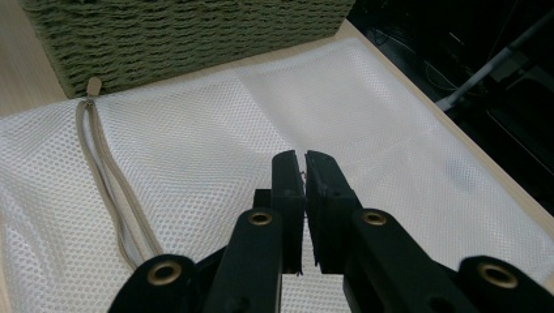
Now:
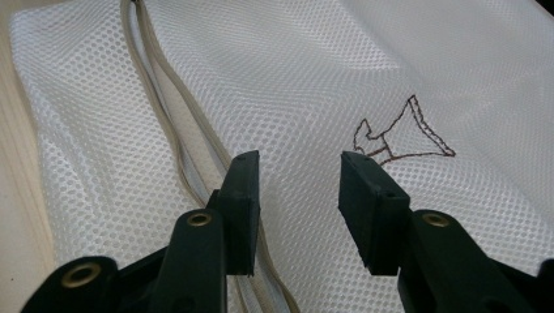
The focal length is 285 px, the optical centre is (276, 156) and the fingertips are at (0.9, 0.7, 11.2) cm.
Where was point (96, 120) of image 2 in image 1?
[52, 208]
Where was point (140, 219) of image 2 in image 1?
[86, 286]
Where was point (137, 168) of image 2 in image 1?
[85, 244]
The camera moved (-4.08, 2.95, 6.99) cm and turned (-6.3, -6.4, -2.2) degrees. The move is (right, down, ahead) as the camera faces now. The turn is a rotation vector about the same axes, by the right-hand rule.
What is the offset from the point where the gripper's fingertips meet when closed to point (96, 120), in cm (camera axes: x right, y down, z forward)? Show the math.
Match in image 1: (52, 208)
Lens distortion: small
With the camera's turn undone = (52, 208) rotated by (6.3, 6.4, 2.2) degrees = (101, 166)
Parallax in y = 166 − 120 = 46 px
Pixels from centre = 166 − 156 = 10 px
Depth = (focal length × move down − pixels from centre × move ahead) / parallax = (285 × 2.95 − 10 × 6.99) / 46 = (840.75 − 69.9) / 46 = 770.85 / 46 = 16.8 cm
Right of the camera = (x − centre x) × depth / focal length = (96 − 276) × 16.8 / 285 = -10.6 cm
Down from the camera = (y − centre y) × depth / focal length = (120 − 156) × 16.8 / 285 = -2.1 cm
Offset = (right, down, depth) − fingertips = (-10.6, -2.1, 16.8) − (0.9, 0.7, 11.2) = (-11.5, -2.8, 5.6) cm
Would closing now pinch that exact spot? no
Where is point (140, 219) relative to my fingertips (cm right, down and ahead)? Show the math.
Match in image 1: (86, 286)
Lens distortion: small
With the camera's turn undone = (86, 286) rotated by (6.3, 6.4, 2.2) degrees = (132, 237)
Parallax in y = 237 − 219 = 18 px
Pixels from centre = 237 − 156 = 81 px
Depth = (focal length × move down − pixels from centre × move ahead) / parallax = (285 × 2.95 − 81 × 6.99) / 18 = (840.75 − 566.19) / 18 = 274.56 / 18 = 15.3 cm
Right of the camera ≈ -7.4 cm
Down from the camera ≈ 3.5 cm
Offset = (right, down, depth) − fingertips = (-7.4, 3.5, 15.3) − (0.9, 0.7, 11.2) = (-8.3, 2.8, 4.1) cm
Would closing now pinch that exact spot? no
